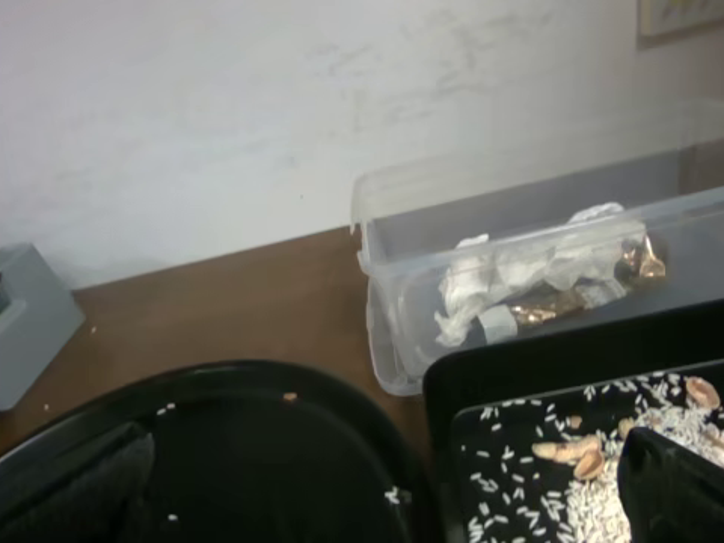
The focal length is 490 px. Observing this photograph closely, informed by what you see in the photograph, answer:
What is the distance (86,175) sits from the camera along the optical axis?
23.54 inches

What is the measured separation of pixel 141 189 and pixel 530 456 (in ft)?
1.757

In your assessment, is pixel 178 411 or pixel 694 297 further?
pixel 178 411

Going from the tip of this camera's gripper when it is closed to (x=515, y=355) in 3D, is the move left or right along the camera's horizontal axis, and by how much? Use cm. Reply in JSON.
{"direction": "right", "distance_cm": 9.2}

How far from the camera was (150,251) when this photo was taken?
64.8cm

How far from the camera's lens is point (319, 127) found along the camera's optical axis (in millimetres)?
574

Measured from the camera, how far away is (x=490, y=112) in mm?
564

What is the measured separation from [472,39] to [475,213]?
0.672 feet

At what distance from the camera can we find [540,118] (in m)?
0.568

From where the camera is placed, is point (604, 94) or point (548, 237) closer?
point (548, 237)

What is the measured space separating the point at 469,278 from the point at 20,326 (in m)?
0.450

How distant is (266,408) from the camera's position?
1.199 ft

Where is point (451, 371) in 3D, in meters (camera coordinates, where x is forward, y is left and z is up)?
(0.303, -0.056, -0.062)

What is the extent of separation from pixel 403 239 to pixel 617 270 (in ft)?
0.671

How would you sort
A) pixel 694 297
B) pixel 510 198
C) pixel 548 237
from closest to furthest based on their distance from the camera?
1. pixel 548 237
2. pixel 694 297
3. pixel 510 198

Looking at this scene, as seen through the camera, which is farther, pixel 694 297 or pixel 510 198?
pixel 510 198

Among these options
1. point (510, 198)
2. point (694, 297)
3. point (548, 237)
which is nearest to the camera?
point (548, 237)

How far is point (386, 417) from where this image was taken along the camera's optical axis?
0.314 meters

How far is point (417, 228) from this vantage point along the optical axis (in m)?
0.473

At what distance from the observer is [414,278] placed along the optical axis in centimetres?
29.1

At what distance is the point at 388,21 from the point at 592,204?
0.935ft

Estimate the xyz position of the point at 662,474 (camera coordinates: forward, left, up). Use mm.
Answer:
(78, -50, -33)

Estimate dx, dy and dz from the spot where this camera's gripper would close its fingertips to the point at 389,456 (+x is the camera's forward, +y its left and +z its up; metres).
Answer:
(0.202, -0.013, -0.078)

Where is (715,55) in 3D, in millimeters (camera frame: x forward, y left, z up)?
(531, -401, 245)

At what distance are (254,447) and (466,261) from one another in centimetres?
19.0

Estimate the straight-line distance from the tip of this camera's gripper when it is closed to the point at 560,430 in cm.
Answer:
22.5

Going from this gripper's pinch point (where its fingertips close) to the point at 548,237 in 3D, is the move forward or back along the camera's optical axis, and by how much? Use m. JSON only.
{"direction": "forward", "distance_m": 0.187}
